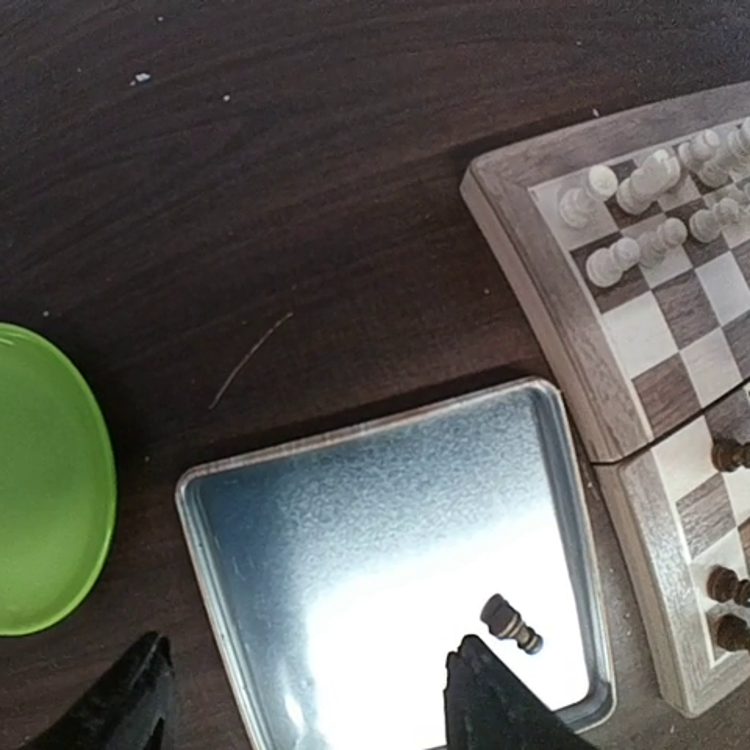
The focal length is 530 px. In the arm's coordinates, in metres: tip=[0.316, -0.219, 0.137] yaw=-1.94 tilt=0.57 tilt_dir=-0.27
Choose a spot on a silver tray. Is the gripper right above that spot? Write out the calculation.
Silver tray: at (350, 550)
Going straight down, the gripper lands at: (328, 556)
Error right in the image ≈ 0.009 m
Error up in the image ≈ 0.002 m
Image right, in the arm's axes = (cos(yaw), sin(yaw)) = (cos(-1.94), sin(-1.94)) = (-0.361, -0.933)
Image up, in the arm's axes = (-sin(yaw), cos(yaw)) = (0.933, -0.361)
Move = error right × image right + error up × image up = 0.009 × (-0.361, -0.933) + 0.002 × (0.933, -0.361) = (-0.001, -0.009) m
Goal = tip + move = (0.316, -0.219) + (-0.001, -0.009) = (0.315, -0.228) m
Distance to move = √((-0.001)² + (-0.009)²) = 0.009 m
Lined up (within 0.02 m)? 0.009 < 0.02, so yes
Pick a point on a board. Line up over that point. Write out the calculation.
Board: at (657, 355)
Going straight down, the gripper lands at: (328, 556)
Error right in the image ≈ 0.143 m
Error up in the image ≈ 0.083 m
Image right, in the arm's axes = (cos(yaw), sin(yaw)) = (cos(-1.94), sin(-1.94)) = (-0.361, -0.933)
Image up, in the arm's axes = (-sin(yaw), cos(yaw)) = (0.933, -0.361)
Move = error right × image right + error up × image up = 0.143 × (-0.361, -0.933) + 0.083 × (0.933, -0.361) = (0.026, -0.163) m
Goal = tip + move = (0.316, -0.219) + (0.026, -0.163) = (0.342, -0.382) m
Distance to move = √(0.026² + (-0.163)²) = 0.165 m
Lined up before the move (within 0.02 m)? 0.165 ≥ 0.02, so no
